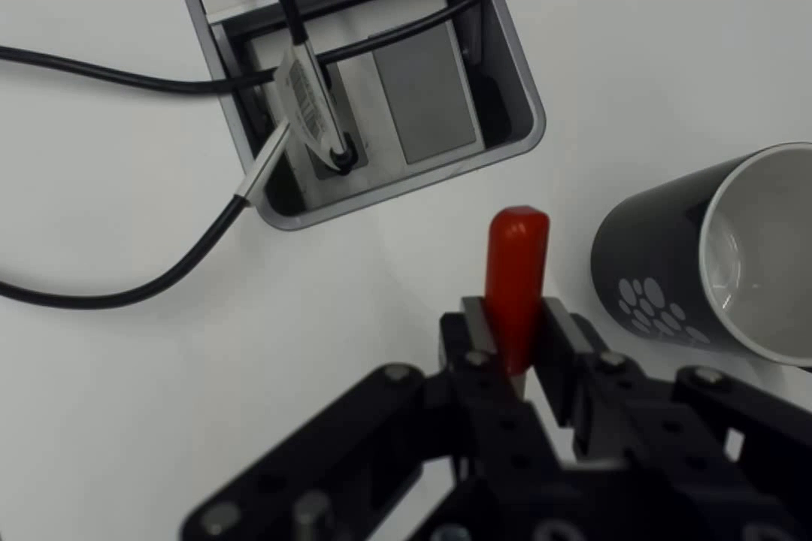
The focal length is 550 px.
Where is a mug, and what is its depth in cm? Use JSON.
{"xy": [741, 260], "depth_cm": 29.3}
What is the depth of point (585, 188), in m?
0.302
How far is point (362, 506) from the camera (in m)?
0.106
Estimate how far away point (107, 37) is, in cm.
29.2
